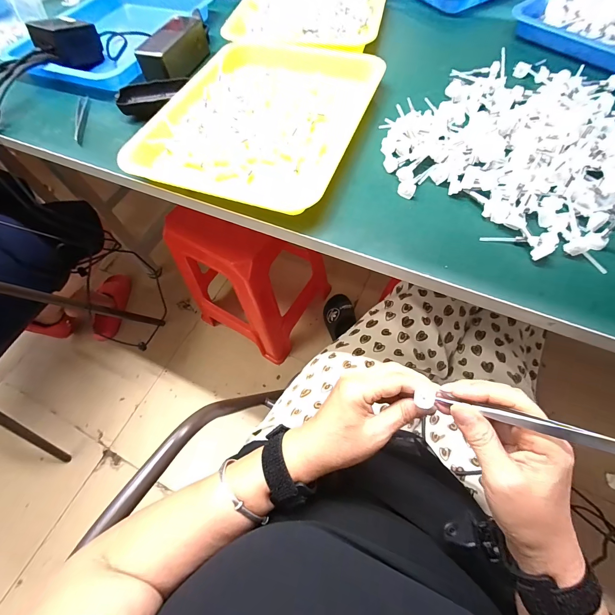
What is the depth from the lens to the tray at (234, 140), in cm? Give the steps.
Edge pixels: (119, 166), (384, 63)
Real span parallel to the image plane ~ 38.5 cm
Span in pixels = sqrt((384 - 119)**2 + (166 - 63)**2) = 284 px
Focal length ~ 310 px
Depth = focal length * real span / span in pixels = 310 * 38.5 / 284 = 42.0 cm
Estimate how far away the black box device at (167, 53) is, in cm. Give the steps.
Edge pixels: (134, 51), (209, 51)
Real span parallel to the image plane ~ 12.0 cm
Span in pixels = 209 - 134 = 75 px
Depth = focal length * real span / span in pixels = 310 * 12.0 / 75 = 49.6 cm
